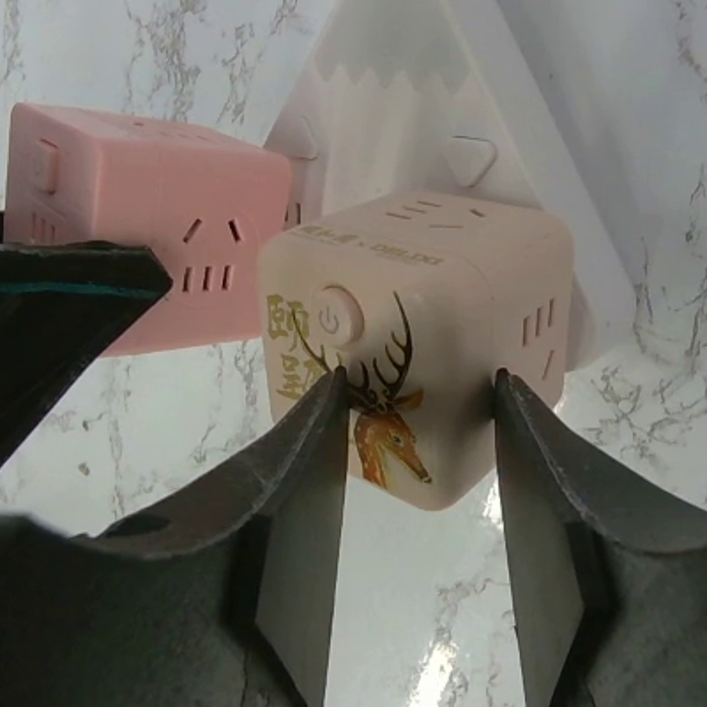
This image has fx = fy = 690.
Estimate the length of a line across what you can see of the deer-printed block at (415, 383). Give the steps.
True span: about 7.7 cm
Edges: (415, 193), (415, 504)
Span in pixels = 504 - 193 = 311 px
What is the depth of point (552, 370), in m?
0.175
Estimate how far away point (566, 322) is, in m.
0.175
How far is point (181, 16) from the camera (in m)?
0.319
